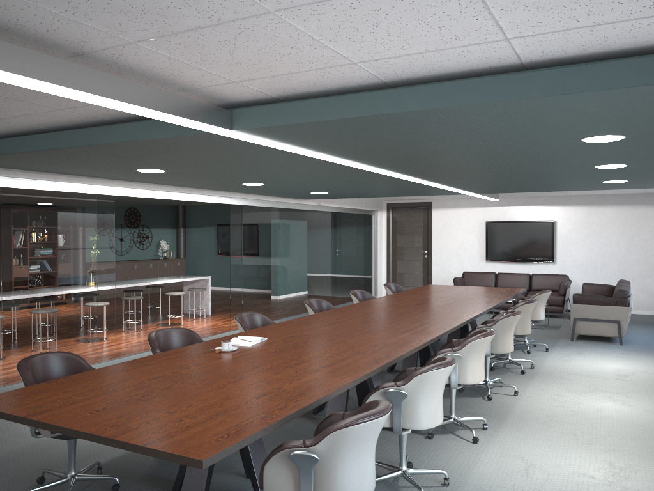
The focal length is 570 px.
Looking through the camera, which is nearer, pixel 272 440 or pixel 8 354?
pixel 272 440

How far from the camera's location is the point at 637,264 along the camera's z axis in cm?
1030

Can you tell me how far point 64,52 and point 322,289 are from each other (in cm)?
829

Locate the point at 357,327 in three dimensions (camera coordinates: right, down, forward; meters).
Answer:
(0.25, 0.66, 4.55)

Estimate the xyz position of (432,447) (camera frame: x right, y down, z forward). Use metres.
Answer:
(0.72, 1.38, 3.88)

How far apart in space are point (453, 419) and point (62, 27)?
3.50 metres

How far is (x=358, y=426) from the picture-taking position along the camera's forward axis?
2150 millimetres

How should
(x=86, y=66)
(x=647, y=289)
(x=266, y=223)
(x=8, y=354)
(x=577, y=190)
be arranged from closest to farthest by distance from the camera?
(x=86, y=66) → (x=8, y=354) → (x=577, y=190) → (x=266, y=223) → (x=647, y=289)

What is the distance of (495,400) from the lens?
496 centimetres

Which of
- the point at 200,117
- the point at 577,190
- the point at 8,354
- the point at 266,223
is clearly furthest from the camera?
the point at 266,223

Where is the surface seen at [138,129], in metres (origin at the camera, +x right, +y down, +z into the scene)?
(-1.15, -0.71, 3.48)

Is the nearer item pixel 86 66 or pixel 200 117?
pixel 86 66

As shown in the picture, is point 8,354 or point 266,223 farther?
point 266,223

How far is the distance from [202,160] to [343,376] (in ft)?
7.33

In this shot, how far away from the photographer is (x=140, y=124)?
3.47 meters

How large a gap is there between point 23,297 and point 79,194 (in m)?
1.16

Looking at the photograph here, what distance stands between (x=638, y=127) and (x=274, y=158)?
244 centimetres

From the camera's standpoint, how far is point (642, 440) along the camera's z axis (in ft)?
13.2

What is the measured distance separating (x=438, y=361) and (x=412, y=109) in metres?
1.48

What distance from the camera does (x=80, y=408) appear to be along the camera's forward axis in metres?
2.44

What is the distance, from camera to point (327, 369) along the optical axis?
3.15 meters

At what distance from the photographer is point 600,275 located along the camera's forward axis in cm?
1060

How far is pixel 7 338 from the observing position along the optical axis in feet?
16.8
